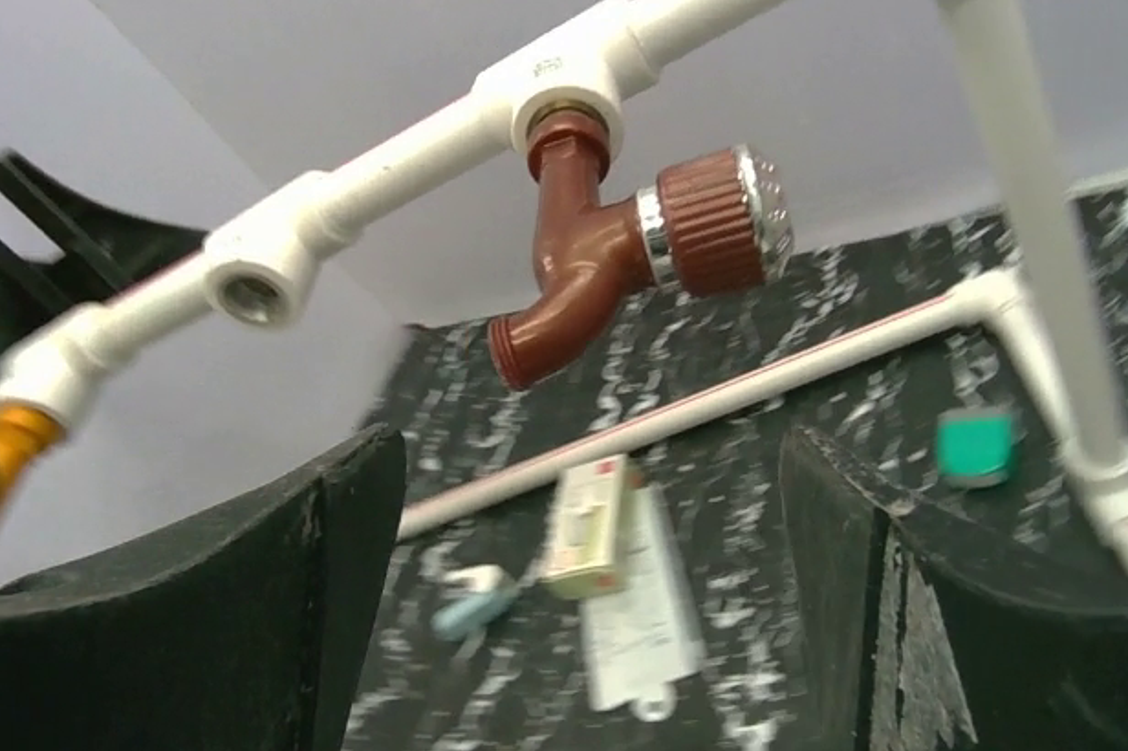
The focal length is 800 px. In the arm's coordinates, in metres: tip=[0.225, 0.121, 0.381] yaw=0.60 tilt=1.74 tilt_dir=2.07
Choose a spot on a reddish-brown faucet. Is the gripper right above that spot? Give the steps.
Reddish-brown faucet: pixel (696, 235)
Spot straight below the gripper: below the picture
Offset right in the picture: about 0.025 m
Offset up in the picture: about 0.064 m
Picture right, in the arm's axes = (cos(yaw), sin(yaw)) = (cos(0.60), sin(0.60)) = (0.825, 0.565)
Picture up, in the arm's axes = (-sin(yaw), cos(yaw)) = (-0.565, 0.825)
Move = offset right * picture right + offset up * picture up = 0.025 * (0.825, 0.565) + 0.064 * (-0.565, 0.825) = (-0.016, 0.067) m
Goal = tip + move = (0.225, 0.121) + (-0.016, 0.067) = (0.209, 0.188) m
Distance to move = sqrt((-0.016)^2 + 0.067^2) = 0.069 m
Lined up (within 0.02 m)? 0.069 >= 0.02, so no
